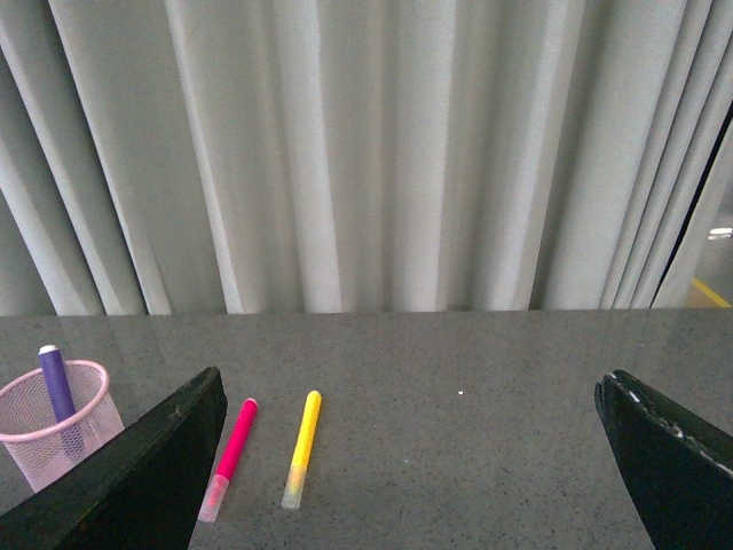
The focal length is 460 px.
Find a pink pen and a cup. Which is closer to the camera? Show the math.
Pink pen: at (231, 453), depth ≈ 42.3 cm
Cup: at (46, 441), depth ≈ 34.7 cm
Compare the depths: 34.7 < 42.3
Closer: cup
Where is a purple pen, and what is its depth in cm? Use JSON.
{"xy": [53, 385], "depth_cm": 39.0}
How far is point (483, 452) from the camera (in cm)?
43.3
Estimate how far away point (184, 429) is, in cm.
8.1
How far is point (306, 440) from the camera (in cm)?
43.8
